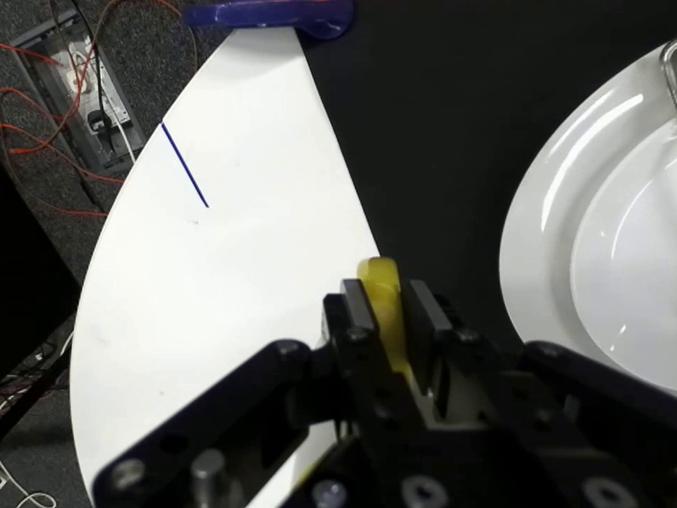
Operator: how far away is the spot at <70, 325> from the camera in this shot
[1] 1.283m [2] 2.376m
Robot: [1]
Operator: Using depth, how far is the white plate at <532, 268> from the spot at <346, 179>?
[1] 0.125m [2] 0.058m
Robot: [1]
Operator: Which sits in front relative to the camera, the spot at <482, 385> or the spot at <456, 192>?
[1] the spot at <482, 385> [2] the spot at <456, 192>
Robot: [1]
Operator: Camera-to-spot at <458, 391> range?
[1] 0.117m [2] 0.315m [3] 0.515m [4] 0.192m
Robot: [1]
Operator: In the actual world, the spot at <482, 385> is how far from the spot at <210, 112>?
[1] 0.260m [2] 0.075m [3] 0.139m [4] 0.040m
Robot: [1]
